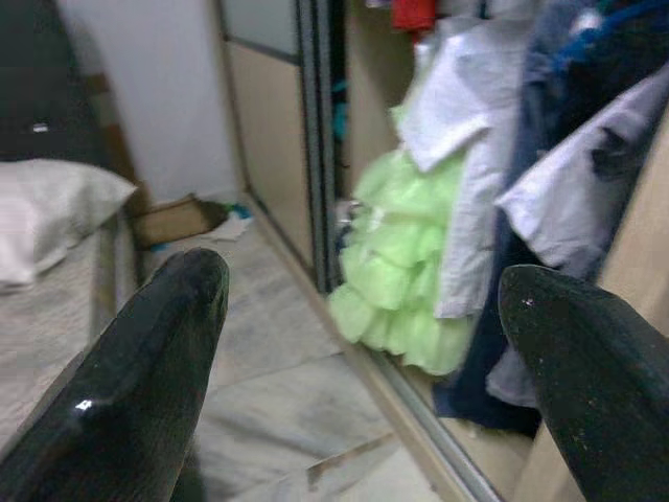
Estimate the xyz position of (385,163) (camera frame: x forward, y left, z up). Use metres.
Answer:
(0.805, -0.087, 0.164)

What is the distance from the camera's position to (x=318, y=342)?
3.870 feet

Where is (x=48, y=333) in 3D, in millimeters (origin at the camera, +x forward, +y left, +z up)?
(669, 459, -131)

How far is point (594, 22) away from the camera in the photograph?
461mm

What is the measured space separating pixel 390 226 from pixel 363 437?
1.599ft

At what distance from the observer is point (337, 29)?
3.198 feet

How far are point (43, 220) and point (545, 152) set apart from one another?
2.897ft

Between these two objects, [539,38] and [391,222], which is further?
[391,222]

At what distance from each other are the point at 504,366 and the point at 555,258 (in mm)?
223

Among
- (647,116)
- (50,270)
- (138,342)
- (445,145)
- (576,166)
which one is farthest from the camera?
(50,270)

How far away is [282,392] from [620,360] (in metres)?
1.037

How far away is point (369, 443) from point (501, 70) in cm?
76.6

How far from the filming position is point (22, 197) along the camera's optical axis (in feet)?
2.679

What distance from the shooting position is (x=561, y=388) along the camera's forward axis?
78 mm

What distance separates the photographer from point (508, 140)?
2.113 ft

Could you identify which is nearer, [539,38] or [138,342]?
[138,342]

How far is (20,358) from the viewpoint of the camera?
2.046ft

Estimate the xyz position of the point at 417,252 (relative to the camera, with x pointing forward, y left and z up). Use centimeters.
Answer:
(73.9, -13.6, -0.4)

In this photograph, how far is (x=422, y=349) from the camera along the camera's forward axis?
2.522ft

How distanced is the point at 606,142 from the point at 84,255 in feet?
2.977

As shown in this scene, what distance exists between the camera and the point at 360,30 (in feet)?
3.128

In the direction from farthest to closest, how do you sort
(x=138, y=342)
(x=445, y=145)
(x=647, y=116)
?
(x=445, y=145)
(x=647, y=116)
(x=138, y=342)

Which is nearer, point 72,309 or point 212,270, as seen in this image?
point 212,270
